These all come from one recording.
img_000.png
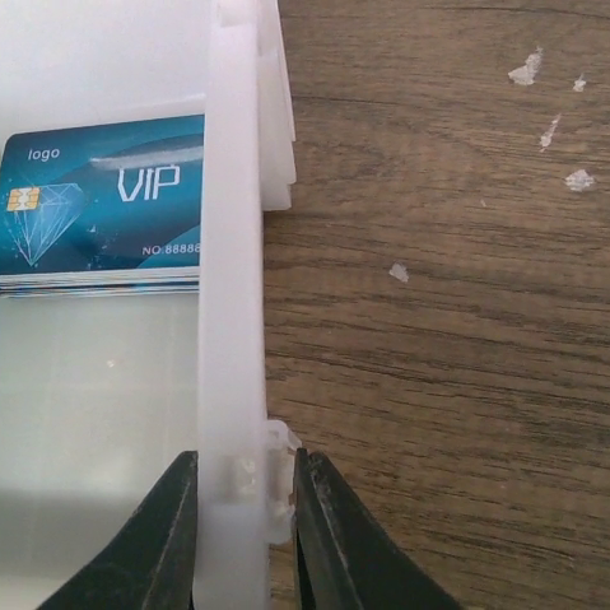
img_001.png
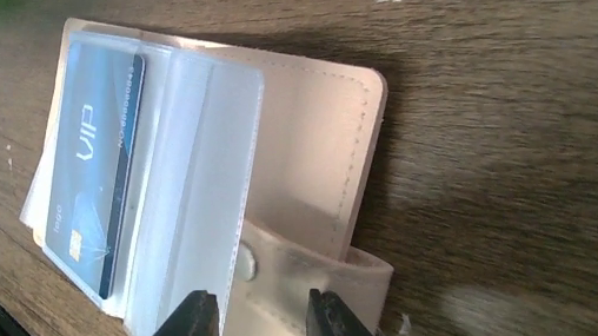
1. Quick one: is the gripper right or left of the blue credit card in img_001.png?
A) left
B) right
B
